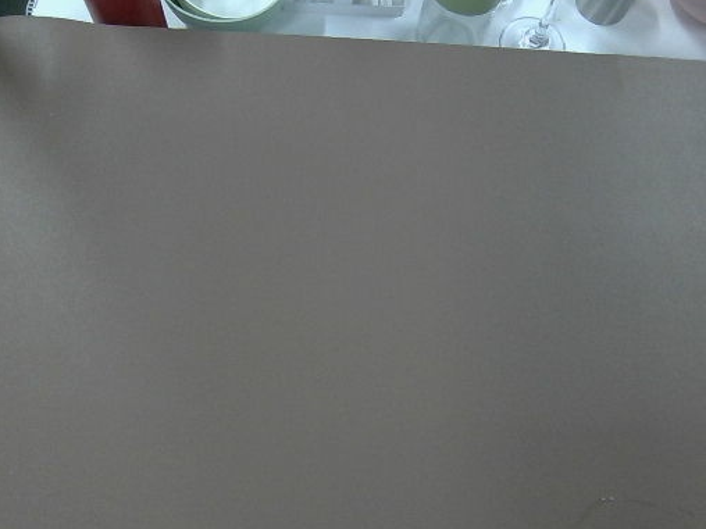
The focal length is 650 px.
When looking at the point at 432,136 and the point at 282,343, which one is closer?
the point at 282,343

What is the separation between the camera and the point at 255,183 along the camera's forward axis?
19.94 inches

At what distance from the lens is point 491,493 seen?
437 millimetres

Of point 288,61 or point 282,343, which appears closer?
point 282,343

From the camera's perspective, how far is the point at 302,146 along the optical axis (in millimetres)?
521

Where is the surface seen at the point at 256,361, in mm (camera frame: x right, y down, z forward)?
(-69, 69, 458)

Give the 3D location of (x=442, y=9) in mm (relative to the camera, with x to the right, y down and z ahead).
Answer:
(82, -235, 600)

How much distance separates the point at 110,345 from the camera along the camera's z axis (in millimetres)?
456

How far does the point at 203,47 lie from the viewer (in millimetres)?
547

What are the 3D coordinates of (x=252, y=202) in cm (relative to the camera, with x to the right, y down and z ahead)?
(-7.8, -4.8, 50.1)

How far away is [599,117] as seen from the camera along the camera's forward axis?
54.9 cm

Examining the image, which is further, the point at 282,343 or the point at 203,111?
the point at 203,111

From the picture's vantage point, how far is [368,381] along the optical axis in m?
0.458

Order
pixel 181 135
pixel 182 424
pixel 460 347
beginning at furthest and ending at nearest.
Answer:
pixel 181 135 → pixel 460 347 → pixel 182 424

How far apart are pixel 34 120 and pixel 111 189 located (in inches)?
3.54

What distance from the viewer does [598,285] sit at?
49.5cm

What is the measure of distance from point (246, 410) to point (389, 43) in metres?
0.331

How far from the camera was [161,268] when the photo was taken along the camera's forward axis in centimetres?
47.8

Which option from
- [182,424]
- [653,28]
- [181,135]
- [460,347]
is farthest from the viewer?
[653,28]

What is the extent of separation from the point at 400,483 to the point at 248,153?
276 mm

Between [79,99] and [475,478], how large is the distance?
421 mm

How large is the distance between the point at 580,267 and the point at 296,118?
9.99 inches

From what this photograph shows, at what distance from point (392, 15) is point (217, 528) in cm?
52.8
